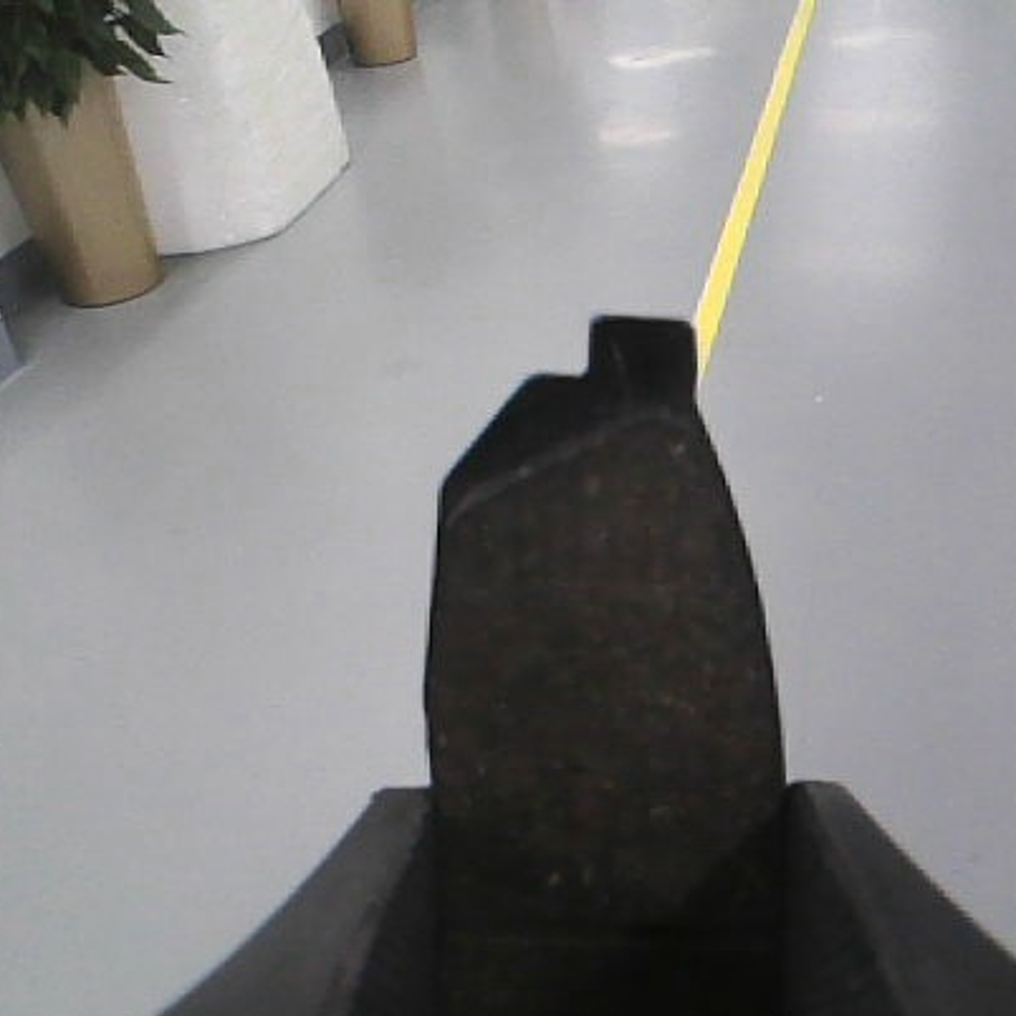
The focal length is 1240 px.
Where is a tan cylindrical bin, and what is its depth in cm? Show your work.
Position in the image: (72, 175)
Endpoints: (28, 223), (134, 175)
Apparent span = √((134 - 28)² + (223 - 175)²) = 116 px
True span ≈ 26.1 cm
Depth = focal length · true span / apparent span = 1240 · 26.1 / 116 = 279.0 cm
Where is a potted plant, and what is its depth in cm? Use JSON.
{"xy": [34, 64], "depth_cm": 258.3}
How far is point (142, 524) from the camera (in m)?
2.154
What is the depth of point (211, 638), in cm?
185.9
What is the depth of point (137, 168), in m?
3.038
